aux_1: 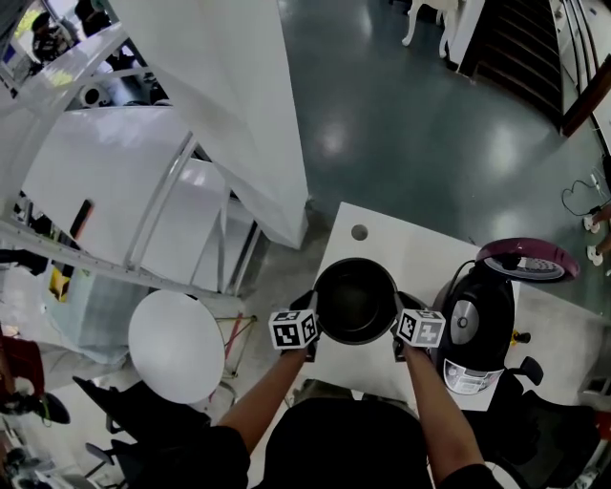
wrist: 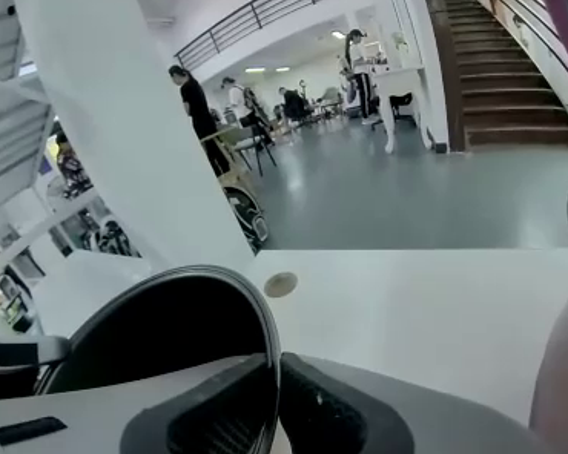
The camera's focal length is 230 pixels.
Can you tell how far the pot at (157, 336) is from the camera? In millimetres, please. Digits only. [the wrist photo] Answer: 154
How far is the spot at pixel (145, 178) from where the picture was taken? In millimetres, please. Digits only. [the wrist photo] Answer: 497
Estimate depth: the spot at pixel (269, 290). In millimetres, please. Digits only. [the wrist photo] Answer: 375
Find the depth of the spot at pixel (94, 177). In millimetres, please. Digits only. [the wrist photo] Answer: 511
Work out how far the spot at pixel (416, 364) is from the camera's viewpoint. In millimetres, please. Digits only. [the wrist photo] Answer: 205
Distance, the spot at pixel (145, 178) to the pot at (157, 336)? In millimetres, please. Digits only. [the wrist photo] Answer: 462
